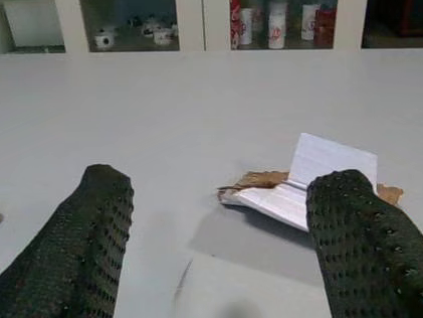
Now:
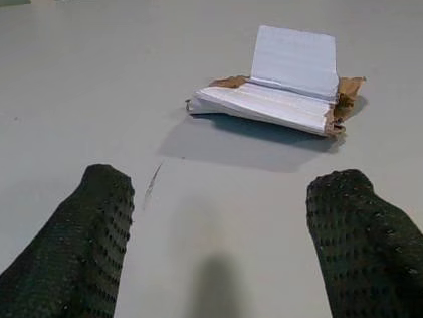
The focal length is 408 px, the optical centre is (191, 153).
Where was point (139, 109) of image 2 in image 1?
[170, 190]
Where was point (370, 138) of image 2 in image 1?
hidden
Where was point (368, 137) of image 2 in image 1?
hidden
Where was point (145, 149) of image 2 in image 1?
[175, 240]
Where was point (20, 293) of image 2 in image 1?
on the gripper
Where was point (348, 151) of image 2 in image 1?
hidden
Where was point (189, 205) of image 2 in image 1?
[219, 315]
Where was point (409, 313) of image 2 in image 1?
on the gripper
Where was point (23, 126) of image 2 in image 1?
[55, 196]
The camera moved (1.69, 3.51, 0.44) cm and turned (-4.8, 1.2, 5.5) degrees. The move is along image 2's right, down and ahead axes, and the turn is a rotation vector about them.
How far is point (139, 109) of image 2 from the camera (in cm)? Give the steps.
In image 1: (170, 190)
Lens distortion: small
Corrected for the turn = (170, 190) rotated by (4.8, -1.2, -5.5) degrees = (164, 158)
Parallax in y = 158 - 109 = 49 px
Pixels from centre = 158 - 153 = 5 px
Depth = (focal length * move down - pixels from centre * move ahead) / parallax = (408 * 3.51 - 5 * 0.44) / 49 = (1432.08 - 2.2) / 49 = 1429.88 / 49 = 29.2 cm
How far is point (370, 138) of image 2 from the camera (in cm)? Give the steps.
In image 1: hidden, so can't triangulate
Depth by eye ~ 22.8 cm
